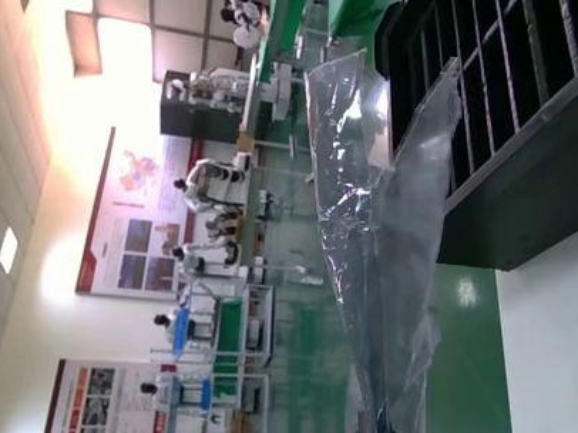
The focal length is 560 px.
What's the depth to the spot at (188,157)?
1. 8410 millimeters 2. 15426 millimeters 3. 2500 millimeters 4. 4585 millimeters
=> 1
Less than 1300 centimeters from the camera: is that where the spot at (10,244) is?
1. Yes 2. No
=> 1
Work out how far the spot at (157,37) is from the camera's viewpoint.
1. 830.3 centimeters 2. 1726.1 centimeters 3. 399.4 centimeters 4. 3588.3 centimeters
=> 1
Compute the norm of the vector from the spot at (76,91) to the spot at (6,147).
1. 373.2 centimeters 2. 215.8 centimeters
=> 2
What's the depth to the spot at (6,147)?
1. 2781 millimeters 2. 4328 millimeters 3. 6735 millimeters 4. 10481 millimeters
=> 3
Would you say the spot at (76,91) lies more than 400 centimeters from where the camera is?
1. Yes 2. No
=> 1
